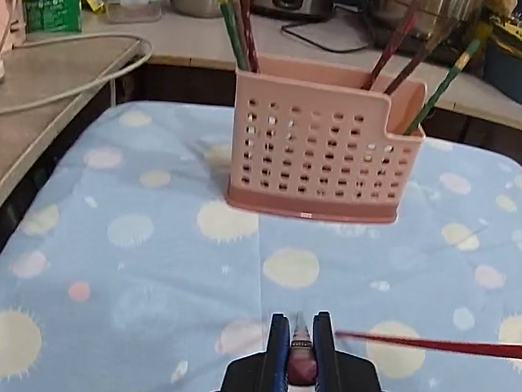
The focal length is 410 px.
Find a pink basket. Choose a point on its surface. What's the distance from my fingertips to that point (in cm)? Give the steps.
Where the fingertips would meet: pixel (300, 324), depth ≈ 13.1 cm
Pink basket: pixel (319, 147), depth ≈ 36.9 cm
Ahead = object depth - fingertip depth = 36.9 - 13.1 = 23.8 cm
Right of the fingertips ≈ 1.7 cm
Down from the fingertips ≈ -10.1 cm
Straight-line distance = sqrt(ahead^2 + right^2 + down^2) = sqrt(23.8^2 + 1.7^2 + (-10.1)^2) = 25.9 cm
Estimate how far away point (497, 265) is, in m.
0.41
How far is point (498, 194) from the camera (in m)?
0.52
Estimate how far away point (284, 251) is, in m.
0.38
